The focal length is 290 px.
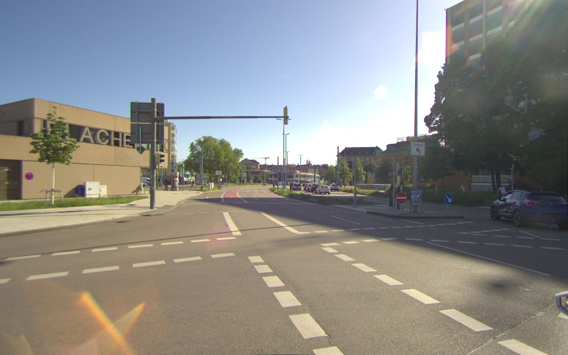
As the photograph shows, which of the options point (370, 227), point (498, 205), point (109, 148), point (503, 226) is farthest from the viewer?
point (109, 148)

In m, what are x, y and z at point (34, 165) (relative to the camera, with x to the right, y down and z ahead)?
(-19.43, -1.05, 22.47)

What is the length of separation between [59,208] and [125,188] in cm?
1529

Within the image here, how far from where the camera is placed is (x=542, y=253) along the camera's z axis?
6829 millimetres

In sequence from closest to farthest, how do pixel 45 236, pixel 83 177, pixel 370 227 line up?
1. pixel 45 236
2. pixel 370 227
3. pixel 83 177

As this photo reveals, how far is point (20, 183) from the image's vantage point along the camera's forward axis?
21.8m

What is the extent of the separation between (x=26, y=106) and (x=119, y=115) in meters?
7.24

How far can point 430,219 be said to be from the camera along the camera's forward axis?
1301 cm

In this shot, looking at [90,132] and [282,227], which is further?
[90,132]

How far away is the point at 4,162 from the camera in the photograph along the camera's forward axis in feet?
69.5

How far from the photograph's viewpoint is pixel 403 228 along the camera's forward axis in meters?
10.2

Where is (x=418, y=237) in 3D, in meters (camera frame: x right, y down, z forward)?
(3.81, 1.60, 8.37)

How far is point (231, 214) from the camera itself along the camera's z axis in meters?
12.9

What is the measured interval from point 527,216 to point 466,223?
2161 millimetres

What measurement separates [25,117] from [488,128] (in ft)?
133

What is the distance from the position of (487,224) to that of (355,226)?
20.2 ft

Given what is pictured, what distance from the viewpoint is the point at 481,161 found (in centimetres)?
3128

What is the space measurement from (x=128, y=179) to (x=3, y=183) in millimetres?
9626

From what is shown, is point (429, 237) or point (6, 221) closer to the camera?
point (429, 237)

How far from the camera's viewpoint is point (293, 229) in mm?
9053

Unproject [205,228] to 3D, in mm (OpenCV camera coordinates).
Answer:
(-2507, 1462, 9037)

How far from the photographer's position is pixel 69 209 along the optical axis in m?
14.7

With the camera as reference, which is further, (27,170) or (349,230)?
(27,170)
